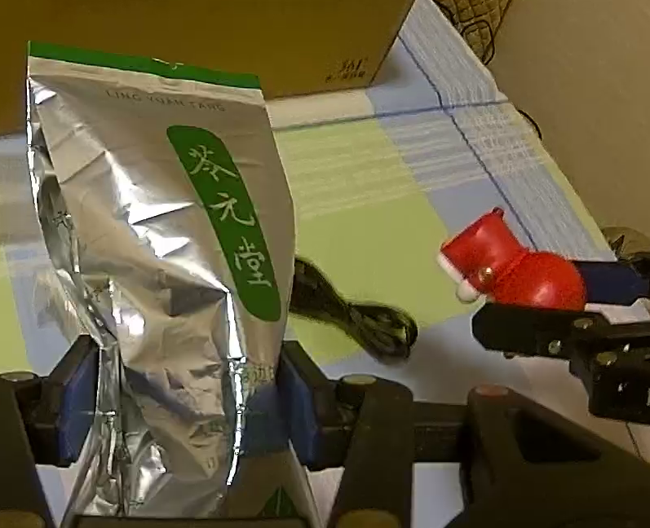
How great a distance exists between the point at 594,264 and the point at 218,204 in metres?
0.175

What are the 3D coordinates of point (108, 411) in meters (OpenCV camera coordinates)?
(-0.046, 0.033, 0.125)

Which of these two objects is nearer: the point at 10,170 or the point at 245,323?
the point at 245,323

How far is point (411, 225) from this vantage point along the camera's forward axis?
431 millimetres

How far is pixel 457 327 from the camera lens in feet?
1.312

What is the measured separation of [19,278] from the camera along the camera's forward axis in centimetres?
30.9

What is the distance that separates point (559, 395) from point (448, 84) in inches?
11.36

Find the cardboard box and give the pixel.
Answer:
[160, 47]

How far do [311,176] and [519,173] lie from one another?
198 mm

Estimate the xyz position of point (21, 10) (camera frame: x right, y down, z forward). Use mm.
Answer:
(-153, -132, 267)

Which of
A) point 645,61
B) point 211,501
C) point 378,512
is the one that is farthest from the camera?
point 645,61

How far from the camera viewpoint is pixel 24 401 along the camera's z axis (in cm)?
9.3

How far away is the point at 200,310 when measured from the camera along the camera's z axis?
0.132m

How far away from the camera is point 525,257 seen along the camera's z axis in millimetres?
240

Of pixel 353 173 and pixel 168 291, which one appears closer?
pixel 168 291

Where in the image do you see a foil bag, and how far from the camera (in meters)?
[160,251], 0.132 meters

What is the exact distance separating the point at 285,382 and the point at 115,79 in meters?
0.092

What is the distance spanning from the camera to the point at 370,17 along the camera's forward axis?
0.405m

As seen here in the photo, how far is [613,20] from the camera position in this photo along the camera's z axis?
34.61 inches
